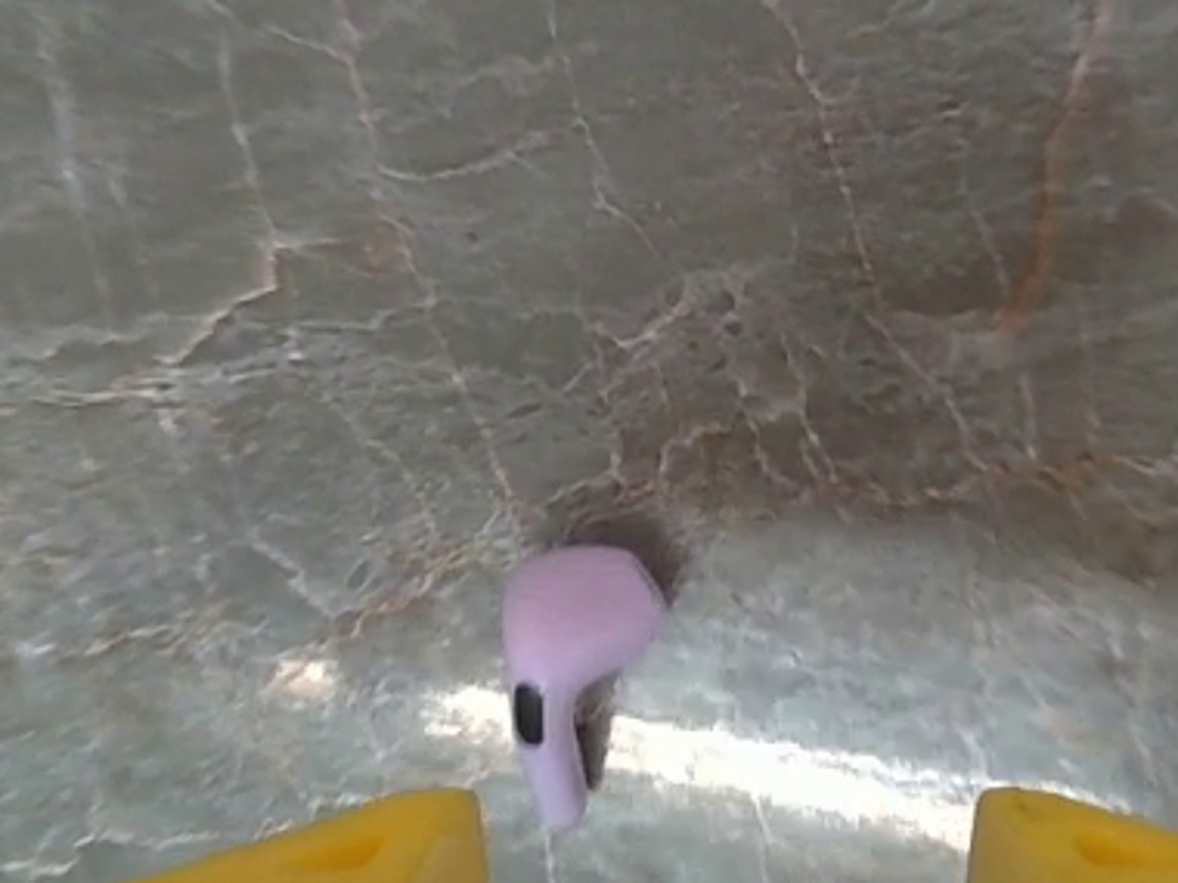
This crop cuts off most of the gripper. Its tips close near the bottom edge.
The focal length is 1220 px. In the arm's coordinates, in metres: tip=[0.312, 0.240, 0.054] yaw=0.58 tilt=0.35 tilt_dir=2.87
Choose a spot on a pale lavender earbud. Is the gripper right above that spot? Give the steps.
Pale lavender earbud: at (581, 605)
Where the gripper would land: (804, 660)
Error right in the picture ≈ -0.020 m
Error up in the picture ≈ 0.008 m
Picture right, in the arm's axes = (cos(yaw), sin(yaw)) = (cos(0.58), sin(0.58)) = (0.836, 0.548)
Picture up, in the arm's axes = (-sin(yaw), cos(yaw)) = (-0.548, 0.836)
Move = error right × picture right + error up × picture up = -0.020 × (0.836, 0.548) + 0.008 × (-0.548, 0.836) = (-0.021, -0.004) m
Goal = tip + move = (0.312, 0.240) + (-0.021, -0.004) = (0.291, 0.236) m
Distance to move = √((-0.021)² + (-0.004)²) = 0.021 m
Lined up (within 0.02 m)? 0.021 ≥ 0.02, so no
